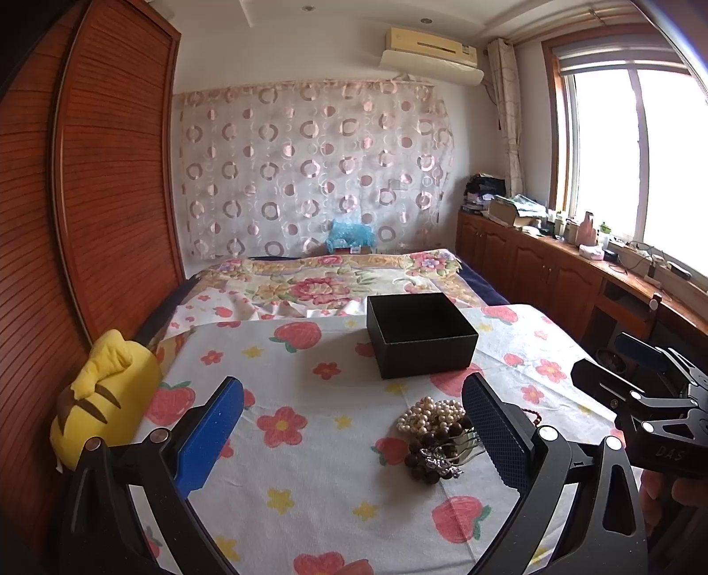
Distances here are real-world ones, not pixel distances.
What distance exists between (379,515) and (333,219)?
2.15m

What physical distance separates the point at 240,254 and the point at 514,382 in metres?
2.20

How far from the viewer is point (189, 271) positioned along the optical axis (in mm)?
2078

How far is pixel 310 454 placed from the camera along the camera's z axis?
0.772 ft

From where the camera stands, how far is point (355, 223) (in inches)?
85.66

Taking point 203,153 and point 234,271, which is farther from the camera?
point 203,153

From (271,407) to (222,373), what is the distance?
0.10m

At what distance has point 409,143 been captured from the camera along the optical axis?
190.9 cm

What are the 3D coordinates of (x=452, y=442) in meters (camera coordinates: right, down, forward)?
(0.096, 0.139, 0.228)

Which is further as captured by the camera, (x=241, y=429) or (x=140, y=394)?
(x=140, y=394)

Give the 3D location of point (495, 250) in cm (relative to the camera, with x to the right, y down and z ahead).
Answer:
(104.9, -37.5, 179.4)

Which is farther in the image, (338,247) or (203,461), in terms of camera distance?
(338,247)

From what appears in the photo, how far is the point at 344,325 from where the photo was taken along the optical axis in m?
0.45

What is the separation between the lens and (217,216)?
1.94 metres

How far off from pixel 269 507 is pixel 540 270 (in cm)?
172.5

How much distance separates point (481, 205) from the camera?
1989 mm

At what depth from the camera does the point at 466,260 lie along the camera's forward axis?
87.40 inches

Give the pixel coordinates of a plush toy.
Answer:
[104, 398]

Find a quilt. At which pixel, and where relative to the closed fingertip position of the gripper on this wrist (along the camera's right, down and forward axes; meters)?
[332, 283], offset (-0.100, -0.116, 1.157)
